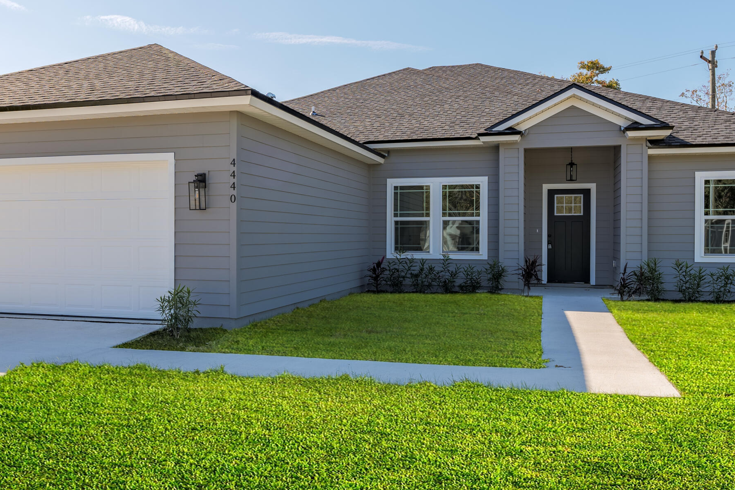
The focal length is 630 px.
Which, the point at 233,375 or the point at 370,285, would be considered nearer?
the point at 233,375

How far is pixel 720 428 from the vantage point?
4.17m

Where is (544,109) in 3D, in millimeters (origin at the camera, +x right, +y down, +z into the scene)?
(3401, -2627, 12147)

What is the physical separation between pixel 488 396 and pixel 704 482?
182 cm

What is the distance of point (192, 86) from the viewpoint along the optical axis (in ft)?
26.5

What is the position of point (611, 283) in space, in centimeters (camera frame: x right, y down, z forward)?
(522, 82, 1357)

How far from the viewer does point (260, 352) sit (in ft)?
21.7

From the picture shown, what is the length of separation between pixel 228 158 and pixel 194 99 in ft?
2.74

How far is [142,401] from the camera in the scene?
466 cm

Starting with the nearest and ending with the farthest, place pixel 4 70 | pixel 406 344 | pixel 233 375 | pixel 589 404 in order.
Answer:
pixel 589 404
pixel 233 375
pixel 406 344
pixel 4 70

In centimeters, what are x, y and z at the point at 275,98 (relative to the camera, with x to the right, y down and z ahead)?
(-132, -209, 890)

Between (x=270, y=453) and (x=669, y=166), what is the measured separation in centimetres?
1145

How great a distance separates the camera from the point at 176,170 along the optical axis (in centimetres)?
821

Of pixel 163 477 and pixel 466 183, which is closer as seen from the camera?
pixel 163 477

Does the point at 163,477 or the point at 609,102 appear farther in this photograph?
the point at 609,102

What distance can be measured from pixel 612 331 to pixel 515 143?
5.27 metres

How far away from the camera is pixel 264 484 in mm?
3141

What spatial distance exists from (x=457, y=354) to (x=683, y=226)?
809 centimetres

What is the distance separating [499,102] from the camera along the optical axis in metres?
14.8

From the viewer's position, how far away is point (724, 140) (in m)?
12.2

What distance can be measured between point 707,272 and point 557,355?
7461 mm

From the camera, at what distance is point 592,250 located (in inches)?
540

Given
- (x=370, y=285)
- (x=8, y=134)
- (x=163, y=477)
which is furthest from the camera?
(x=370, y=285)
